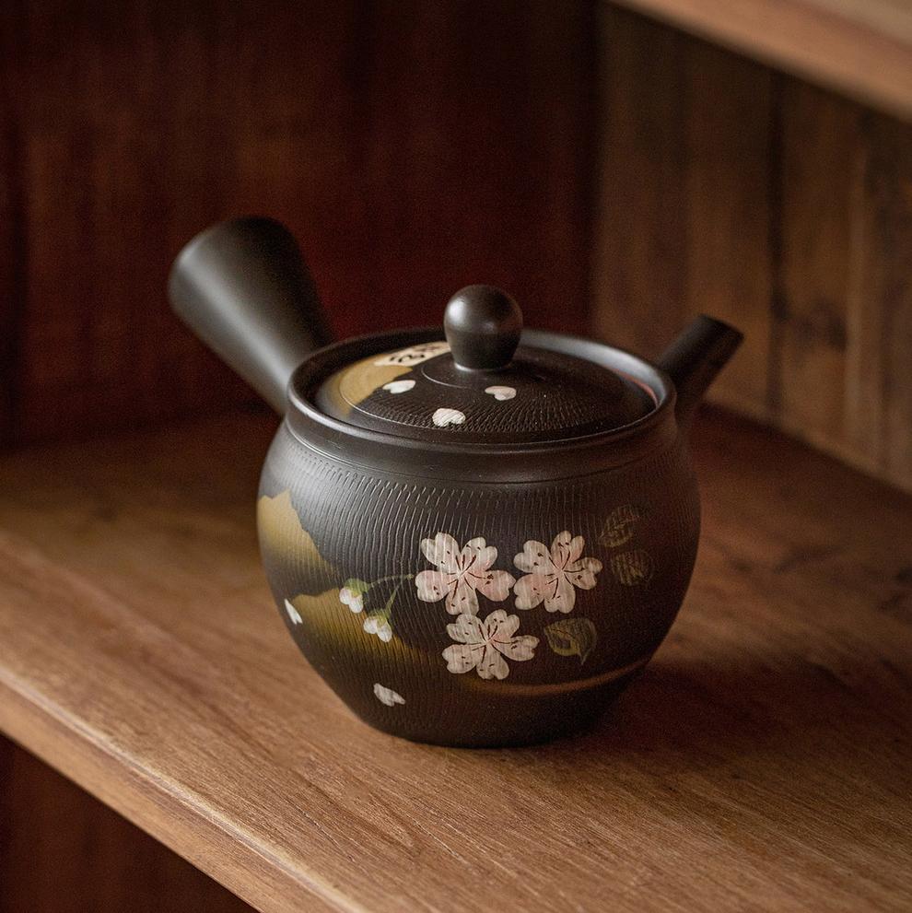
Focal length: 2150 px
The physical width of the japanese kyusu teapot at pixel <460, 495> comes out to 0.142 metres.
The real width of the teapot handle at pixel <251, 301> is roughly 0.034 metres.
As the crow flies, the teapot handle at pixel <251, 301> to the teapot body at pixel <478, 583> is 0.115 metres.
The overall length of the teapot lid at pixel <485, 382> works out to 0.078 metres.
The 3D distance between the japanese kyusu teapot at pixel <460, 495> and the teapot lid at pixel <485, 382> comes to 0.034 metres.
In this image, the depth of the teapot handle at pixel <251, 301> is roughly 0.554 metres.
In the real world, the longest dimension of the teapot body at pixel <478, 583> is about 0.095 metres.
